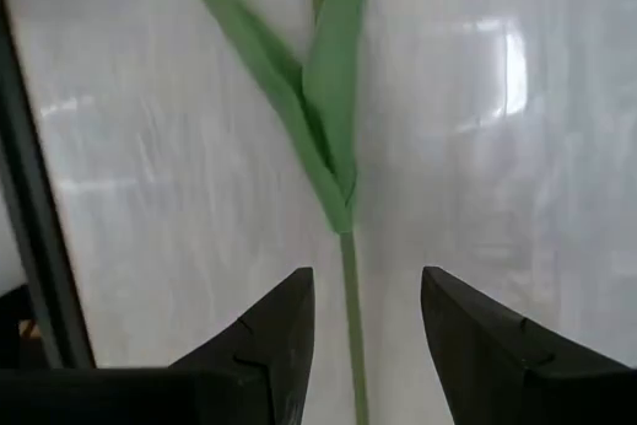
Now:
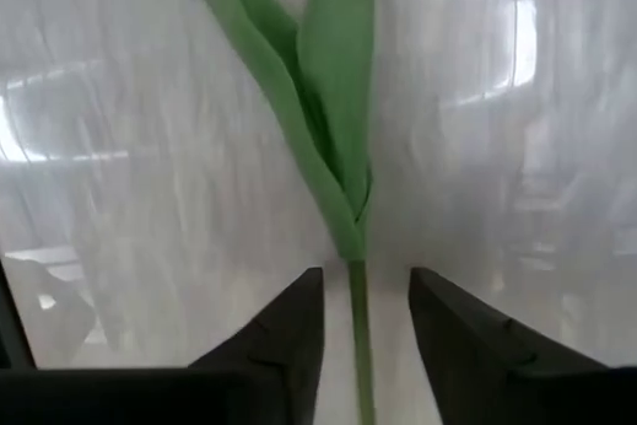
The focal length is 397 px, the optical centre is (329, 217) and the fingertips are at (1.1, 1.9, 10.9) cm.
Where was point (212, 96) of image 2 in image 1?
[238, 118]
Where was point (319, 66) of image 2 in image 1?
[319, 91]
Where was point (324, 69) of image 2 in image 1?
[323, 93]
